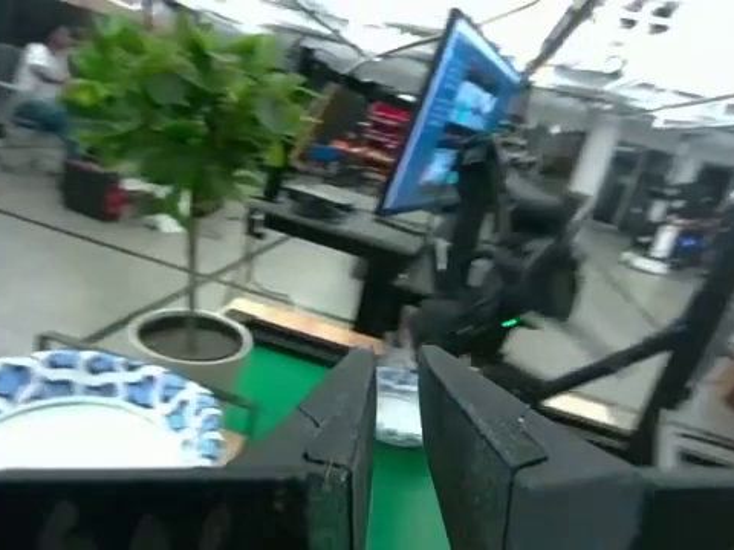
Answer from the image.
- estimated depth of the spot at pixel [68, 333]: 2.25 m
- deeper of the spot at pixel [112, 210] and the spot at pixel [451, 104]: the spot at pixel [112, 210]
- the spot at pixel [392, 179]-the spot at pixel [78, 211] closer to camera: the spot at pixel [392, 179]
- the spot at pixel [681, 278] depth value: 5.01 m
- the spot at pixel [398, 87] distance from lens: 1.40 m
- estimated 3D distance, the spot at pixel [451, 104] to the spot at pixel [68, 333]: 2.04 m
